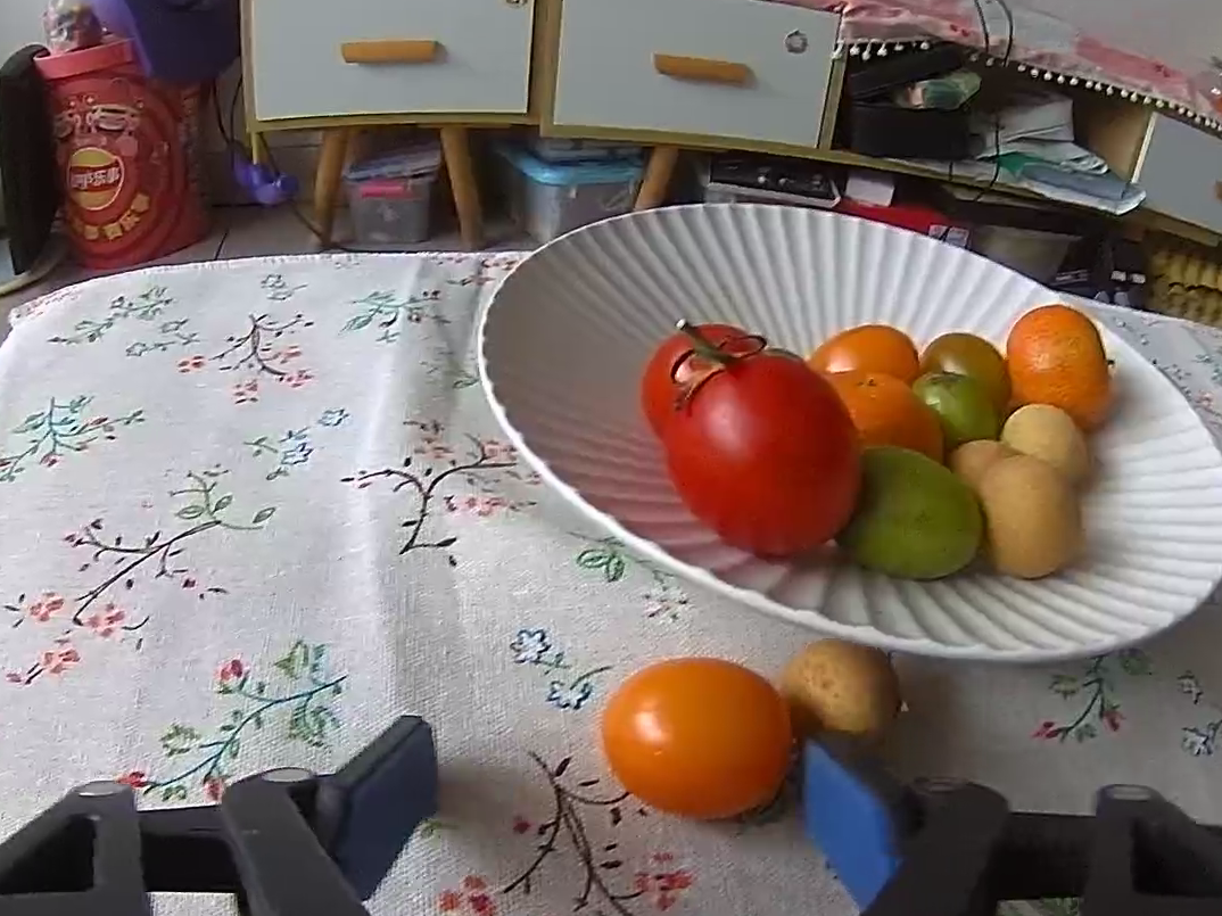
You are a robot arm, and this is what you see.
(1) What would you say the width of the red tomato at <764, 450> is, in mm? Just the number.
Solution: 38
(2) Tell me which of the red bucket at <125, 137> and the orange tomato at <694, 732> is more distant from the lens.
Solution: red bucket
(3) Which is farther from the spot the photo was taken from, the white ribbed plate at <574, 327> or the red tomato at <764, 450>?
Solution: white ribbed plate
